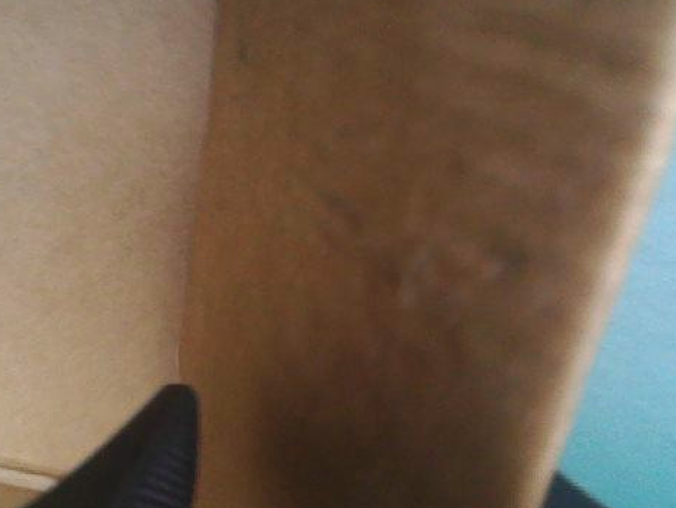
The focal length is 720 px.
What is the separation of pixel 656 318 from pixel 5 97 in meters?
0.178

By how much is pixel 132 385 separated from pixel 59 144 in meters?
0.069

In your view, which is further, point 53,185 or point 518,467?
point 53,185

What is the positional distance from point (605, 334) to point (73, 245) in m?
0.143

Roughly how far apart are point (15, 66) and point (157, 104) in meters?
0.037

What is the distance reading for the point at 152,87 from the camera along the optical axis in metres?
0.182

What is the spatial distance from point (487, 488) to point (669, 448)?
13.0cm

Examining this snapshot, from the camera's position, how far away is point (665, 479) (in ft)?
0.668

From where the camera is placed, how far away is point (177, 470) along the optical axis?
0.108 m

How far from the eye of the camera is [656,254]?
0.190 m

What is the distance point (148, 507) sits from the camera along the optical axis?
93mm

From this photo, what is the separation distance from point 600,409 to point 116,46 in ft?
0.521

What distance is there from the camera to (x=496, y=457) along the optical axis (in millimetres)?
95

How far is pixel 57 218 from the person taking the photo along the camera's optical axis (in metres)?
0.191

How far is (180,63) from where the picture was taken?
18.0 centimetres

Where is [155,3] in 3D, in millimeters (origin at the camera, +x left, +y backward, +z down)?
(45, -177, -62)

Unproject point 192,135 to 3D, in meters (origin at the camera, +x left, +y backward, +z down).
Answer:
(0.037, -0.184, -0.030)

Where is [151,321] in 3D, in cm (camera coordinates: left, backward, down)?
(5.1, -19.6, 1.8)

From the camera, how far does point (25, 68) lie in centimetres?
18.2

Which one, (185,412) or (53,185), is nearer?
(185,412)
